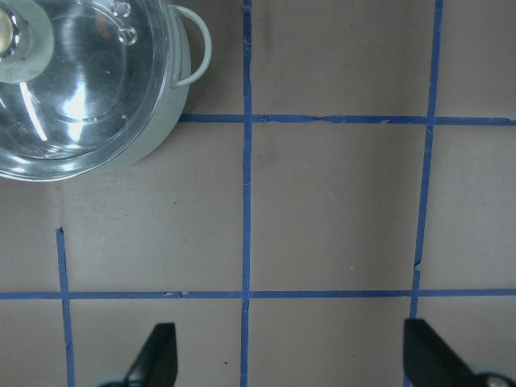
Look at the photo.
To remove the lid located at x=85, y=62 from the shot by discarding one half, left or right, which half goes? Left.
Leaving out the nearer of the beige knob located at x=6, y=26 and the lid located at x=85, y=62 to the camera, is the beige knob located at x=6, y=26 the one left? No.
